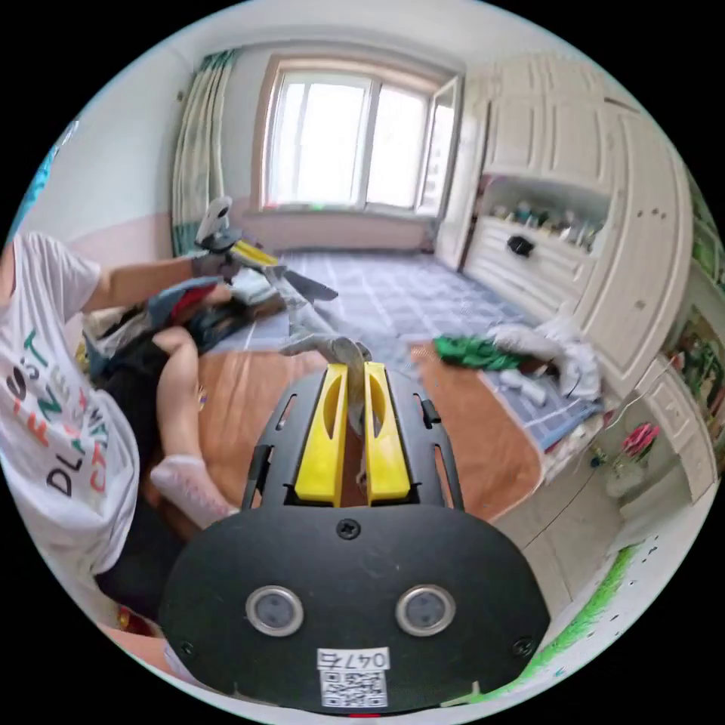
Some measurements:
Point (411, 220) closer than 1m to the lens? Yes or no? no
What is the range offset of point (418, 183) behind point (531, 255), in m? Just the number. 0.94
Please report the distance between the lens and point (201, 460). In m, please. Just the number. 0.45
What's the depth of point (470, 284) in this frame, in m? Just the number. 1.82
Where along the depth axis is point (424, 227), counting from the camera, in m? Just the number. 2.26
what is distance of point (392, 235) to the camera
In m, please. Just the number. 2.30
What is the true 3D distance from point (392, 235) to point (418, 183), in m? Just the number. 0.87
